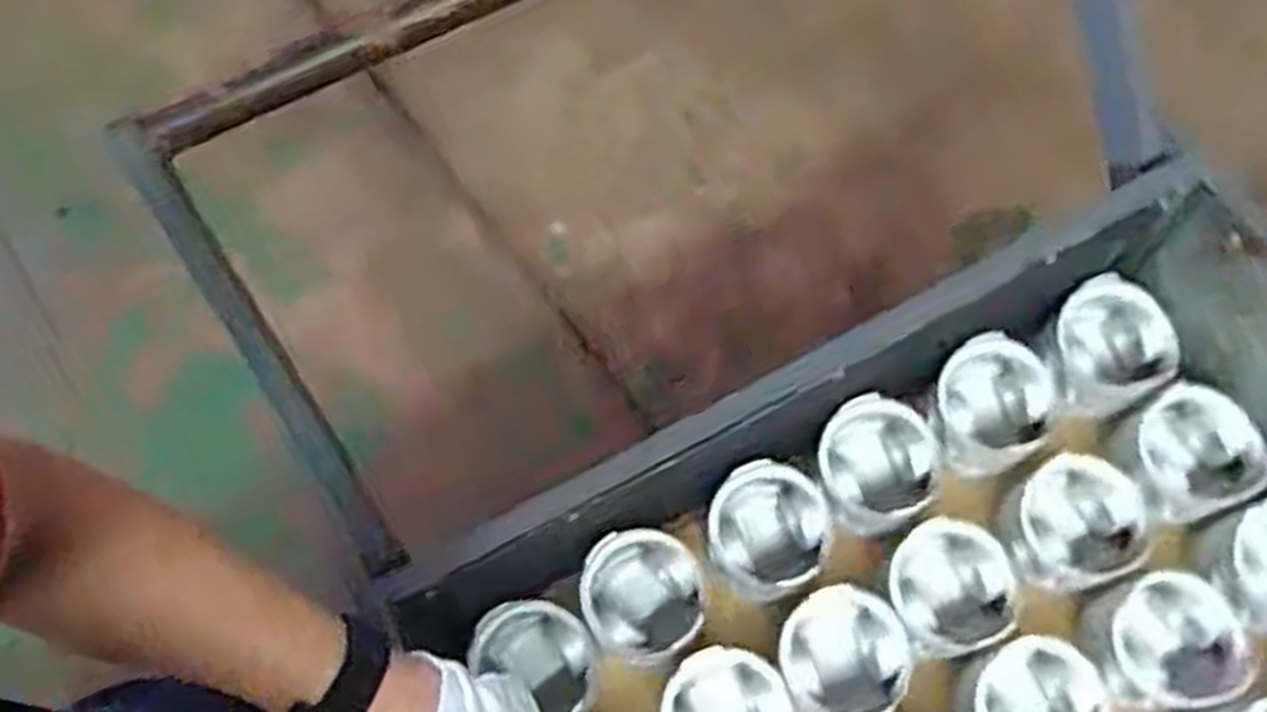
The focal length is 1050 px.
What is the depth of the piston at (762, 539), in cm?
92.1
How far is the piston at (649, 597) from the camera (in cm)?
89.9
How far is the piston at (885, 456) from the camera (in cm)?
94.5
